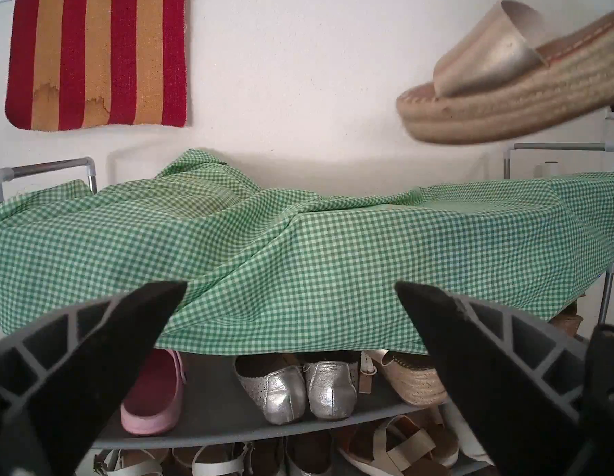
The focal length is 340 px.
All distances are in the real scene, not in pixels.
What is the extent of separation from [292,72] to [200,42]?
185 millimetres

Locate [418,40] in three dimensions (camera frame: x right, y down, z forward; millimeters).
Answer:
(241, -413, 646)

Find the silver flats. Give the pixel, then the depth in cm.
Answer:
(298, 391), 42.7 cm

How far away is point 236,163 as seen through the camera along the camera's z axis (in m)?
0.629

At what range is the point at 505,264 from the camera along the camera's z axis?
1.190 ft

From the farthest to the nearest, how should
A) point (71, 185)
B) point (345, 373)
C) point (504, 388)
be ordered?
point (345, 373) → point (71, 185) → point (504, 388)

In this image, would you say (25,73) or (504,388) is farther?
(25,73)

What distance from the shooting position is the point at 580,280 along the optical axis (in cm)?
40.7

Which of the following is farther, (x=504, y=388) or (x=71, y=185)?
(x=71, y=185)

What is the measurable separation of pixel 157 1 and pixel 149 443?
716 mm

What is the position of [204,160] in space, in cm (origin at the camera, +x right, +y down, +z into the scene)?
(-17.8, -13.3, 56.3)

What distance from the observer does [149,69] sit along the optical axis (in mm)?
554

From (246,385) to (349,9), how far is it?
69.4cm

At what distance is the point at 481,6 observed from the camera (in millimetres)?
657

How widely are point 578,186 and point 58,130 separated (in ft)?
2.769

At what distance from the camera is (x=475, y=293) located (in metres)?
0.362

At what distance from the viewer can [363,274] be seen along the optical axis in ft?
1.127

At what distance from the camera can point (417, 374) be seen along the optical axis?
1.447 feet
